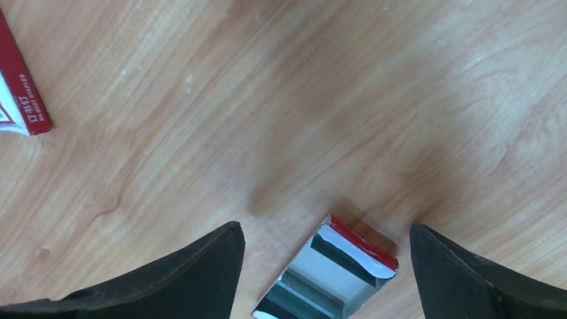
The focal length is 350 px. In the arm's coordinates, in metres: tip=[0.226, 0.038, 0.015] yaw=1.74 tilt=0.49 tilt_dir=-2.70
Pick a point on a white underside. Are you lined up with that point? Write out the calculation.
White underside: pixel (262, 316)
Going straight down, the gripper lands at: (317, 232)
Gap right in the picture ≈ -0.028 m
Gap up in the picture ≈ -0.045 m
Picture right, in the arm's axes = (cos(yaw), sin(yaw)) = (cos(1.74), sin(1.74)) = (-0.168, 0.986)
Picture up, in the arm's axes = (-sin(yaw), cos(yaw)) = (-0.986, -0.168)
Move = gap right * picture right + gap up * picture up = -0.028 * (-0.168, 0.986) + (-0.045) * (-0.986, -0.168) = (0.049, -0.020) m
Target = tip + move = (0.226, 0.038) + (0.049, -0.020) = (0.275, 0.018) m
Length of the move = sqrt(0.049^2 + (-0.020)^2) = 0.053 m
Lined up (within 0.02 m)? 0.053 >= 0.02, so no
